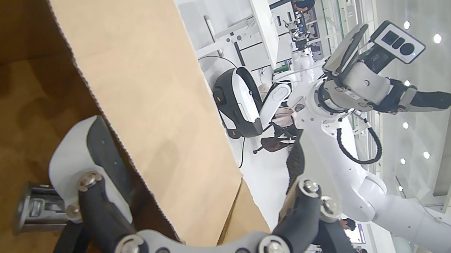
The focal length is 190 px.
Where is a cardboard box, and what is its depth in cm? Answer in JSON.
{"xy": [143, 81], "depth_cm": 13.2}
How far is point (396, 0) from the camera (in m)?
4.444
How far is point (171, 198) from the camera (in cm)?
13.9
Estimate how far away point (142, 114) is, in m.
0.128
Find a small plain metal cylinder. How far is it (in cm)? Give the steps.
Location: (39, 210)
Edge pixels: (38, 230), (47, 185)
Size in pixels = sqrt((47 - 38)**2 + (230 - 185)**2) = 46 px
Real size ~ 3.9 cm
Depth = focal length * real size / size in pixels = 190 * 3.9 / 46 = 16.1 cm
